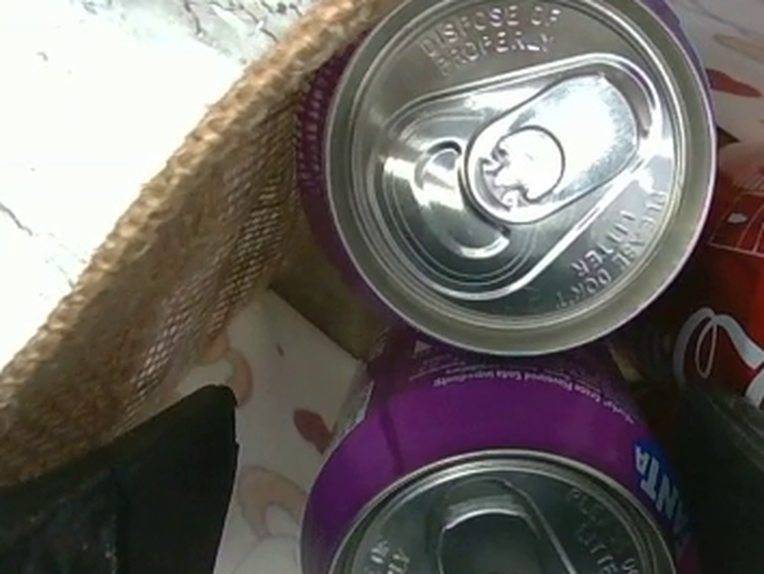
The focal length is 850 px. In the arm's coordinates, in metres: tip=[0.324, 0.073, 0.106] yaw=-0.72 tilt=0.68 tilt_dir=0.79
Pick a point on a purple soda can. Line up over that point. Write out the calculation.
Purple soda can: pixel (495, 534)
Where the gripper would land: (457, 399)
Gap right in the image ≈ 0.004 m
Gap up in the image ≈ -0.007 m
Image right, in the arm's axes = (cos(yaw), sin(yaw)) = (cos(-0.72), sin(-0.72)) = (0.752, -0.659)
Image up, in the arm's axes = (-sin(yaw), cos(yaw)) = (0.659, 0.752)
Move = gap right × image right + gap up × image up = 0.004 × (0.752, -0.659) + (-0.007) × (0.659, 0.752) = (-0.002, -0.008) m
Target = tip + move = (0.324, 0.073) + (-0.002, -0.008) = (0.322, 0.065) m
Distance to move = √((-0.002)² + (-0.008)²) = 0.008 m
Lined up to begin with (within 0.02 m)? 0.008 < 0.02, so yes
